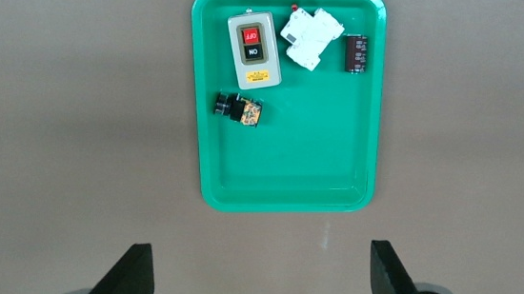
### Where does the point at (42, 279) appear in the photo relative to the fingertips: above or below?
Below.

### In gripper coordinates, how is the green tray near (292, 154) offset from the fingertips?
Right by 1.9 cm, down by 4.4 cm, forward by 41.2 cm.

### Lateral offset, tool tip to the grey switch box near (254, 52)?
Left by 3.2 cm.

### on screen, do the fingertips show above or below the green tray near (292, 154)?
Below.

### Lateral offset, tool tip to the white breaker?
Right by 4.2 cm.

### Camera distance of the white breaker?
Approx. 49.8 cm.

